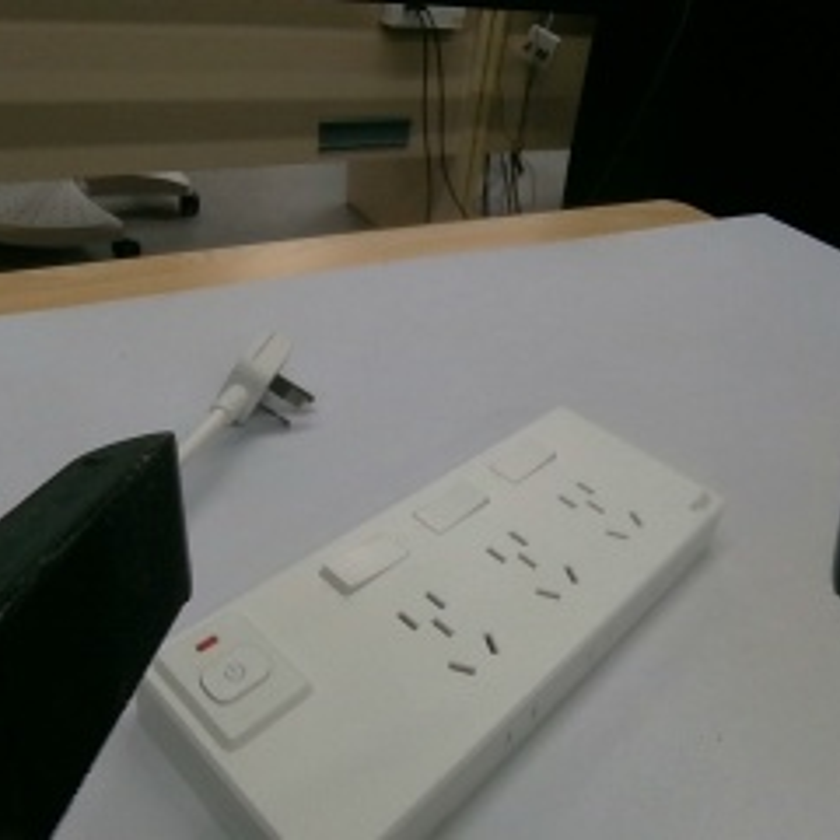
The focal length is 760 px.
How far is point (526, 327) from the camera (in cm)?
46.4
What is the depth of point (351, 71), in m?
1.515
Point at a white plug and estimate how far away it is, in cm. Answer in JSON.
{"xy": [257, 390], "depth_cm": 33.3}
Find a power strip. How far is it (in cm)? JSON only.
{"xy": [341, 701], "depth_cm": 21.3}
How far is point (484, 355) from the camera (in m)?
0.429
